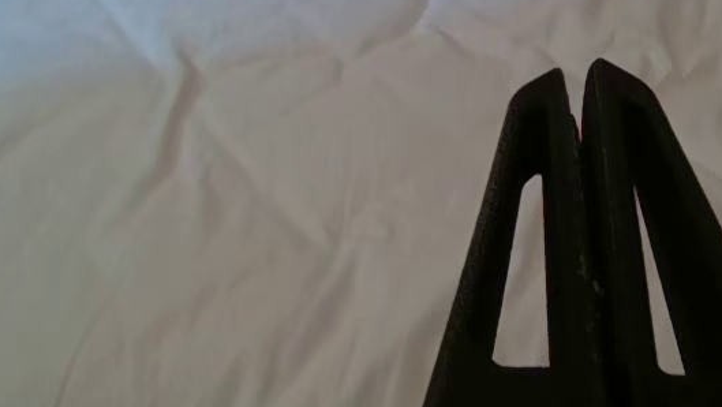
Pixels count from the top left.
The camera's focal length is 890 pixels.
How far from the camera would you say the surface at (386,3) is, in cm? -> About 67.0 cm.
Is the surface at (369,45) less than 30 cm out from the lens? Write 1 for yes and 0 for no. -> 0
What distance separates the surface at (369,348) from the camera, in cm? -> About 46.7 cm.
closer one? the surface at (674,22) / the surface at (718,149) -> The surface at (718,149).
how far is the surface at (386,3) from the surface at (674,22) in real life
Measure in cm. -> About 21.8 cm.
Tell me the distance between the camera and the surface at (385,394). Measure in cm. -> About 45.1 cm.
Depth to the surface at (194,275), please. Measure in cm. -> About 51.6 cm.
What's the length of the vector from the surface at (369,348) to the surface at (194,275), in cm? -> About 11.4 cm.
